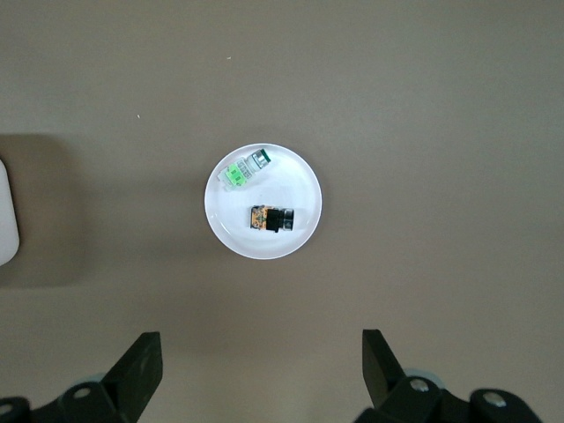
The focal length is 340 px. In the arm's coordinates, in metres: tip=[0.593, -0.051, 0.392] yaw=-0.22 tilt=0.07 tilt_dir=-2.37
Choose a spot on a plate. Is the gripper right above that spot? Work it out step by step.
Plate: pixel (286, 184)
Where the gripper would land: (283, 208)
Error right in the picture ≈ 0.005 m
Error up in the picture ≈ 0.037 m
Picture right, in the arm's axes = (cos(yaw), sin(yaw)) = (cos(-0.22), sin(-0.22)) = (0.976, -0.218)
Picture up, in the arm's axes = (-sin(yaw), cos(yaw)) = (0.218, 0.976)
Move = error right · picture right + error up · picture up = 0.005 · (0.976, -0.218) + 0.037 · (0.218, 0.976) = (0.013, 0.035) m
Target = tip + move = (0.593, -0.051) + (0.013, 0.035) = (0.606, -0.016) m
Distance to move = √(0.013² + 0.035²) = 0.037 m
Lined up (within 0.02 m)? 0.037 ≥ 0.02, so no
